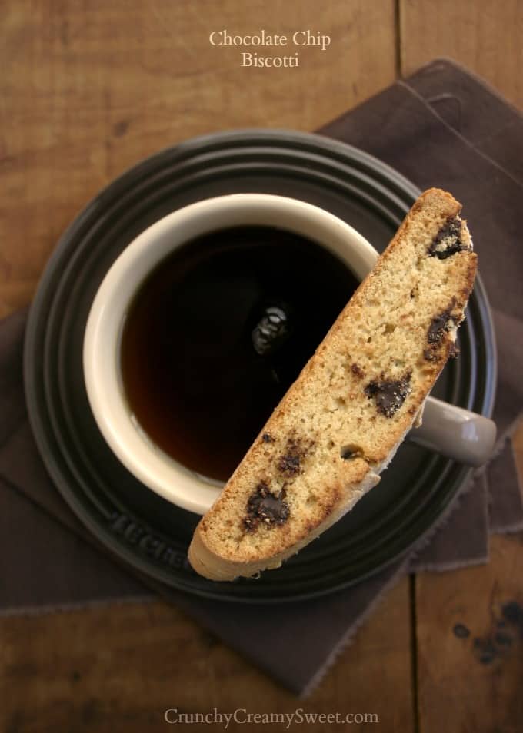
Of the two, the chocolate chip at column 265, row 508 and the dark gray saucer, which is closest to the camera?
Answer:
chocolate chip
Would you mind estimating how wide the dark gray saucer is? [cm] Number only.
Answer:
15.0
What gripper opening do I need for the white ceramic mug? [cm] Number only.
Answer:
9.4
